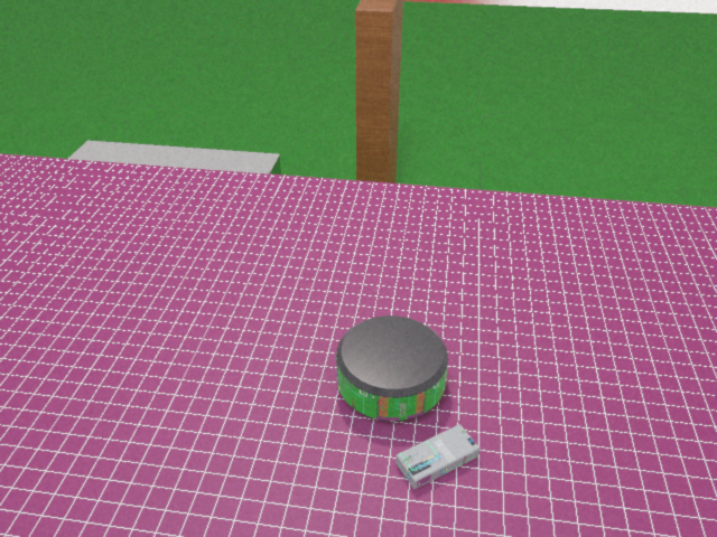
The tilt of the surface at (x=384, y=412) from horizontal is 90 deg.
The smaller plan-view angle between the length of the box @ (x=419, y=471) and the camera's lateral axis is 29 deg.
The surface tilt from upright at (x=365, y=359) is 90 deg.
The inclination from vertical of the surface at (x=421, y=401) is 0 deg.
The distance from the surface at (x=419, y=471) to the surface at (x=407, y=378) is 7cm.
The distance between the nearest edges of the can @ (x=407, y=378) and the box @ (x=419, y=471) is 2cm.
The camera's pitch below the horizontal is 38 deg.
